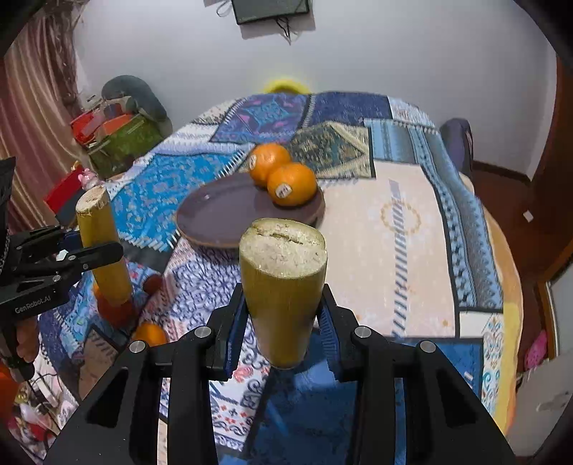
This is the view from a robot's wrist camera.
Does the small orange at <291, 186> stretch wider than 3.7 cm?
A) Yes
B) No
A
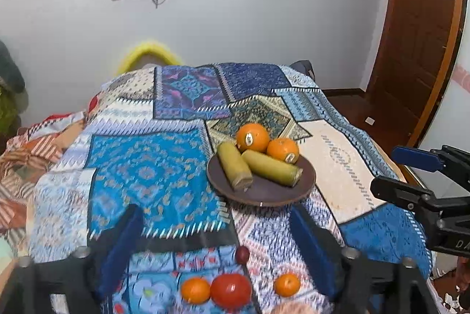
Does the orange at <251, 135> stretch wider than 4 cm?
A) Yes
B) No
A
